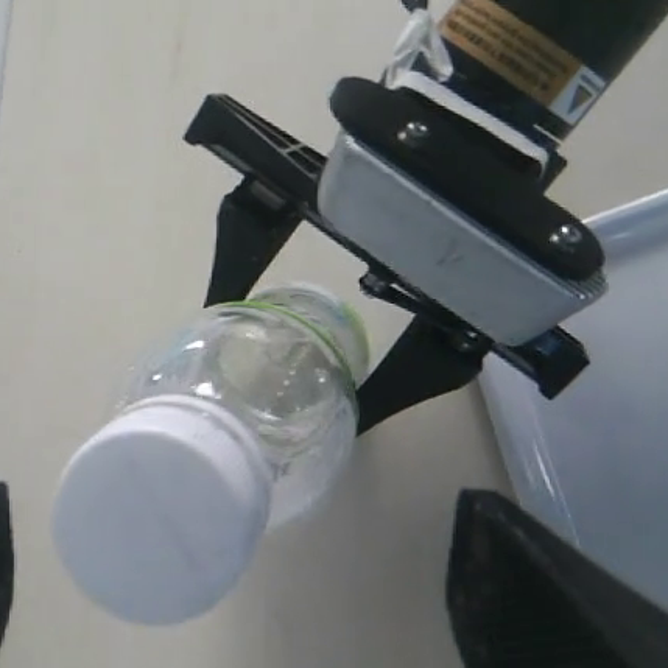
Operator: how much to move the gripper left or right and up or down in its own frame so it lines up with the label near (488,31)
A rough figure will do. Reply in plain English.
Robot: The gripper should go 0.07 meters right and 0.08 meters up.
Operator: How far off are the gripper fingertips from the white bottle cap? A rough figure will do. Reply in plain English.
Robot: 0.02 meters, roughly.
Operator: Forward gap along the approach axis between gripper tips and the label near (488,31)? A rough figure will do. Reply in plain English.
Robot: 0.14 meters.
